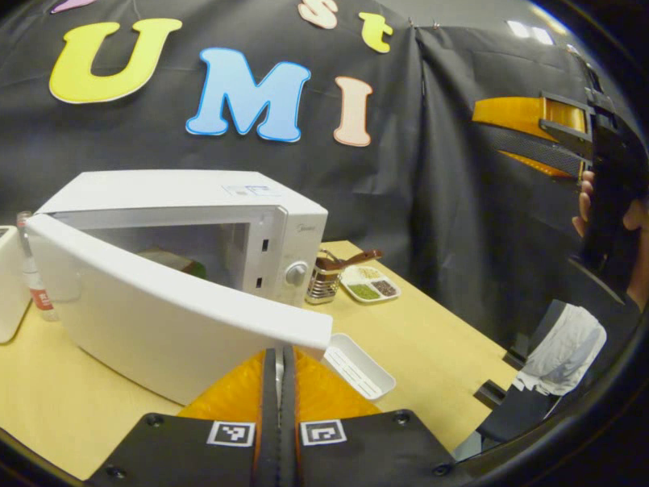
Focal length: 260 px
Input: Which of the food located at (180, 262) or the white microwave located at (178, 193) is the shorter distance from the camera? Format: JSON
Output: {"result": "white microwave"}
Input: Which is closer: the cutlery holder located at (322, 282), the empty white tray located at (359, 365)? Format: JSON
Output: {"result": "empty white tray"}
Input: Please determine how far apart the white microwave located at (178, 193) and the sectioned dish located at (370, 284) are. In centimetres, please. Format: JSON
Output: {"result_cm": 57.2}
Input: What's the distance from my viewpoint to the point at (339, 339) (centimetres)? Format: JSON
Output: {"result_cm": 46.2}
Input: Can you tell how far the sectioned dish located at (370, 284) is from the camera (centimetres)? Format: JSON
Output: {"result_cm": 72.9}
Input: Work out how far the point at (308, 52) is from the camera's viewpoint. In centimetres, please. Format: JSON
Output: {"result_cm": 62.4}
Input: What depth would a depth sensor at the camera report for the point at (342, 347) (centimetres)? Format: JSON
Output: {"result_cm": 45.9}
